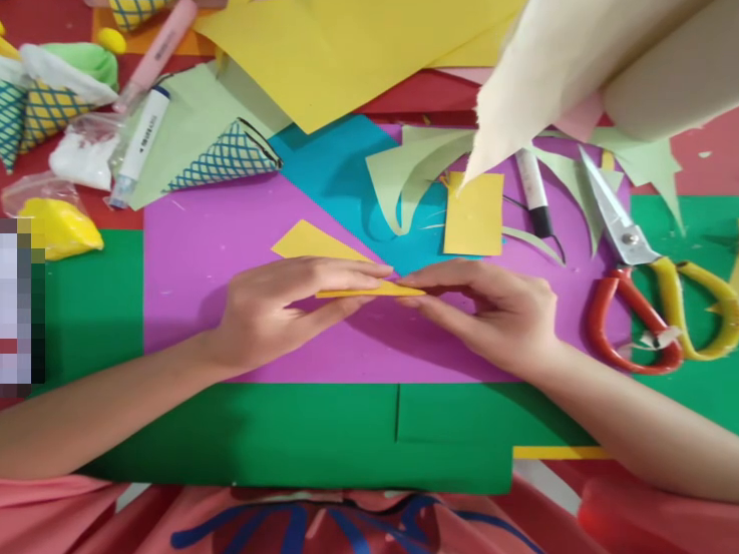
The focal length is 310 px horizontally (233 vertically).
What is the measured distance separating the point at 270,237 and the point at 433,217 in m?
0.13

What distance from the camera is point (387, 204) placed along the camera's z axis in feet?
0.74

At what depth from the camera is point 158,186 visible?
237 mm

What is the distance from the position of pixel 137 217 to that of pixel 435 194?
0.23 meters

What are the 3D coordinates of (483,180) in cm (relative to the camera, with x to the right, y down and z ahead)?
(8.3, -9.4, 25.0)

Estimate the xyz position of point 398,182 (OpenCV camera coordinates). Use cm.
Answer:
(1.9, -8.7, 22.8)

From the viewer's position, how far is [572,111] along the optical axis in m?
0.27

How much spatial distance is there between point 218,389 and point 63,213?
0.648ft

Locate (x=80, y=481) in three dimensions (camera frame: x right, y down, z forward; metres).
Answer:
(-0.199, 0.187, 0.187)

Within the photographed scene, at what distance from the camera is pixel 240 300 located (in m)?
0.15

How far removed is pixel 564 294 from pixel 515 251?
0.06 meters

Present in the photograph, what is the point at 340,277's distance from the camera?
0.16 metres

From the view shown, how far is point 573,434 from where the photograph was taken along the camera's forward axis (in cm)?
24.9

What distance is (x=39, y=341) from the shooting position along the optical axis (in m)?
0.21

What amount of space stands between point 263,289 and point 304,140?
0.584ft

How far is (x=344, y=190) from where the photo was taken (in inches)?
9.76

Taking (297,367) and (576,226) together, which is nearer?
(297,367)

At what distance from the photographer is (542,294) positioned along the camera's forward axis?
163 millimetres

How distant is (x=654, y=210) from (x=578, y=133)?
0.10 meters
